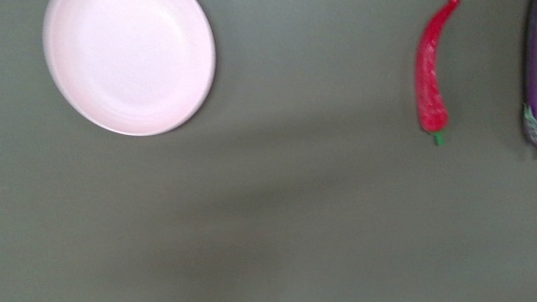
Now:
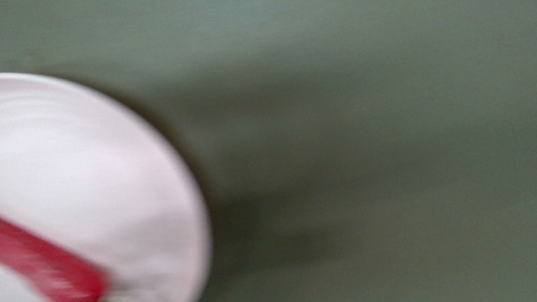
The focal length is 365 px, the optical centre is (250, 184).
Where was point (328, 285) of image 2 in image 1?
[280, 109]
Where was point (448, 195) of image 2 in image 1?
[351, 57]
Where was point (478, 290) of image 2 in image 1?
[369, 123]
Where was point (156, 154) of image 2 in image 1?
[192, 9]
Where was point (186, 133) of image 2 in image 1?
[209, 3]
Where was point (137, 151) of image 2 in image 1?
[182, 7]
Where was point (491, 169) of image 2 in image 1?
[375, 43]
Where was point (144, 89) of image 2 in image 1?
out of view
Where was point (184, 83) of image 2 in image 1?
out of view
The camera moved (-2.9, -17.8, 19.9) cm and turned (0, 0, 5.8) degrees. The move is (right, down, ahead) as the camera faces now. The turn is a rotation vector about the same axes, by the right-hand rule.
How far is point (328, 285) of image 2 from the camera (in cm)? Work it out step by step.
Match in image 1: (280, 109)
Lens distortion: small
Without the rotation = (280, 109) rotated by (0, 0, -5.8) degrees = (272, 106)
Shift in y = 106 - 285 = -179 px
Pixels from centre = 106 - 184 = -78 px
Depth = (focal length * move down - pixels from centre * move ahead) / shift = (365 * (-17.8) - (-78) * 19.9) / (-179) = (-6497 - (-1552.2)) / (-179) = -4944.8 / (-179) = 27.6 cm
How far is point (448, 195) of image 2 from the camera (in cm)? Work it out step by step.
Match in image 1: (351, 57)
Lens distortion: small
Without the rotation = (351, 57) rotated by (0, 0, -5.8) degrees = (338, 47)
Shift in y = 47 - 195 = -148 px
Pixels from centre = 47 - 184 = -137 px
Depth = (focal length * move down - pixels from centre * move ahead) / shift = (365 * (-17.8) - (-137) * 19.9) / (-148) = (-6497 - (-2726.3)) / (-148) = -3770.7 / (-148) = 25.5 cm
